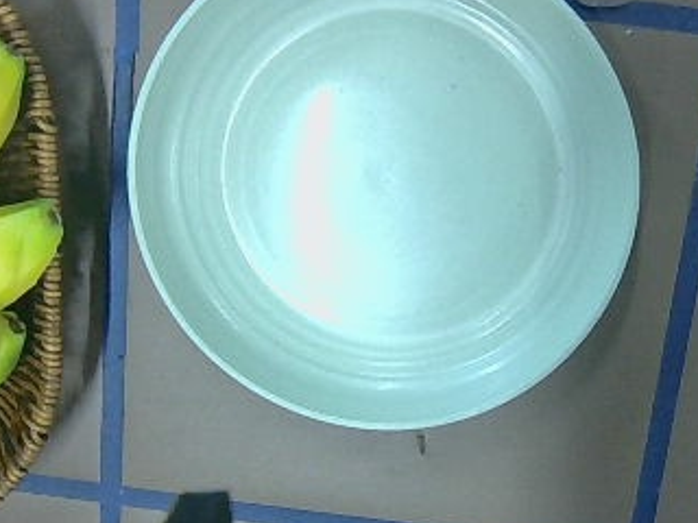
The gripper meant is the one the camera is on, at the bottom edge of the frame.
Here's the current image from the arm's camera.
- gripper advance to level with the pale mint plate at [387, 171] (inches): 10
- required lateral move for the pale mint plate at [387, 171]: left
